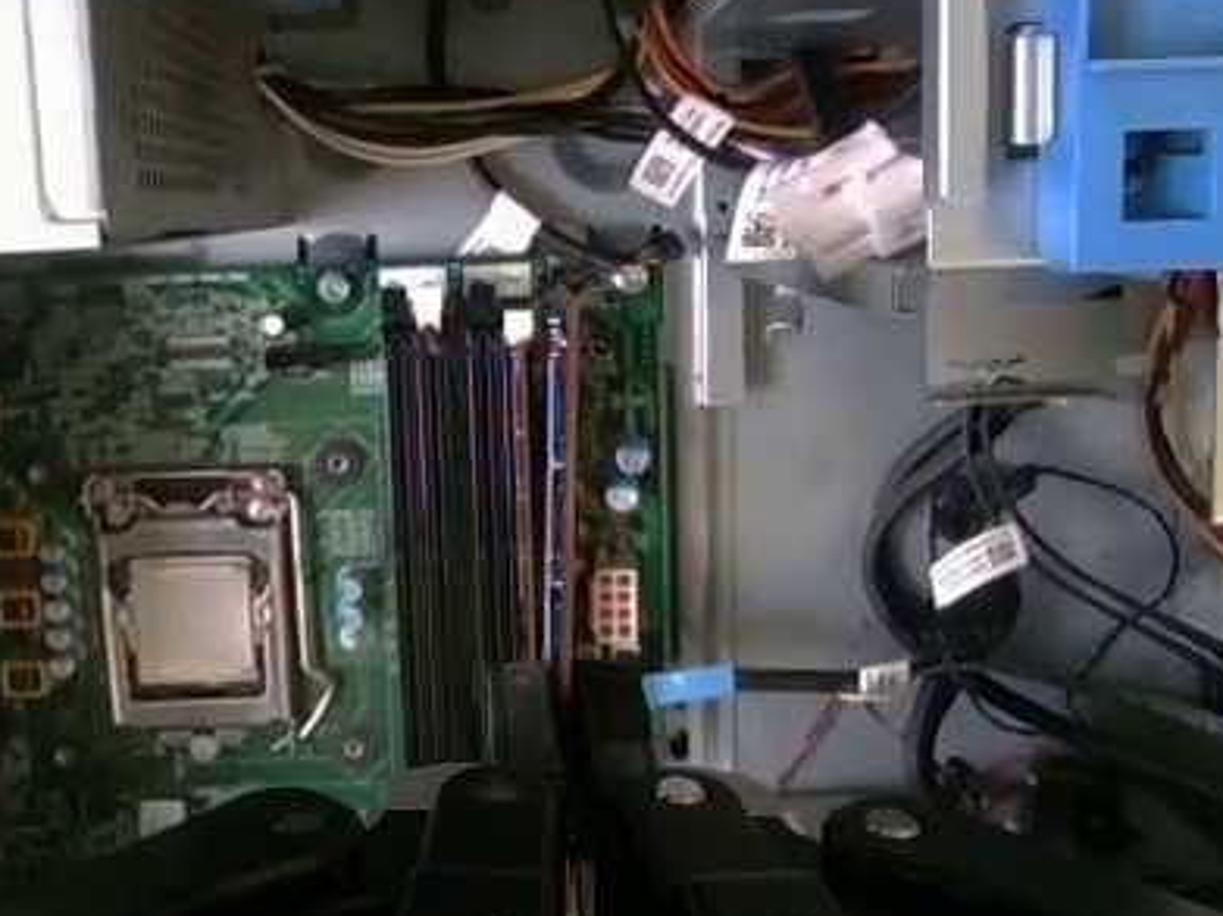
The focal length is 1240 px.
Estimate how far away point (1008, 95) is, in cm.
15.3
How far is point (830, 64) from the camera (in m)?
0.286
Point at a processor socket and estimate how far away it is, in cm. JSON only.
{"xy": [204, 611], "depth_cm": 30.9}
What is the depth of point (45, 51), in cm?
15.6
